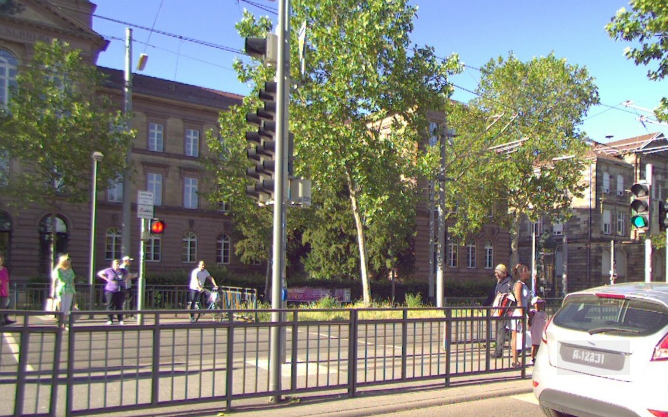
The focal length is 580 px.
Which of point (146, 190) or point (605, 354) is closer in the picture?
point (605, 354)

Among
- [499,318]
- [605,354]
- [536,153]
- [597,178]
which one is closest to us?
[605,354]

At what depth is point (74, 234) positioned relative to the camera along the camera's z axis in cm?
4484

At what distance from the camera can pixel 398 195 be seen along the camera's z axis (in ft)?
101

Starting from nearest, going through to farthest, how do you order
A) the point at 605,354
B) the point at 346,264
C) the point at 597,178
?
the point at 605,354 < the point at 346,264 < the point at 597,178

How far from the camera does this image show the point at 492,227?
52.9 metres

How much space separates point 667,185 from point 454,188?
45.2m

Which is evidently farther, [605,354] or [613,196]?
[613,196]

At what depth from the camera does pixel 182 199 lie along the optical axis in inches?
2240

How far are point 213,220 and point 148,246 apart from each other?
20.1 ft

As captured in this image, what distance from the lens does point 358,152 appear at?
66.5 feet

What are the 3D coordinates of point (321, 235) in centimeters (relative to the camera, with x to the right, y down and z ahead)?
(-91, 207, 4447)

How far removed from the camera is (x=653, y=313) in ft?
14.3

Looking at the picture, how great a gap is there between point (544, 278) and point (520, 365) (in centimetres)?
3829

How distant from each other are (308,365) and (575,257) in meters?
61.6

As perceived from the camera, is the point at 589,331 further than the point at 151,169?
No

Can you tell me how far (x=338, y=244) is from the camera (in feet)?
142

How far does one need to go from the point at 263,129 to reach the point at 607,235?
63982 mm

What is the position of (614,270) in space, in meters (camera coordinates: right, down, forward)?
(32.71, 6.85, 64.19)

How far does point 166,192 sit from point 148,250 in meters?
5.14

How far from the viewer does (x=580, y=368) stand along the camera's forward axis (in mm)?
4519

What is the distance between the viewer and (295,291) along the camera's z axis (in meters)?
31.2

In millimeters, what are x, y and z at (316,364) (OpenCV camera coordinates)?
(-265, 2284, 8693)
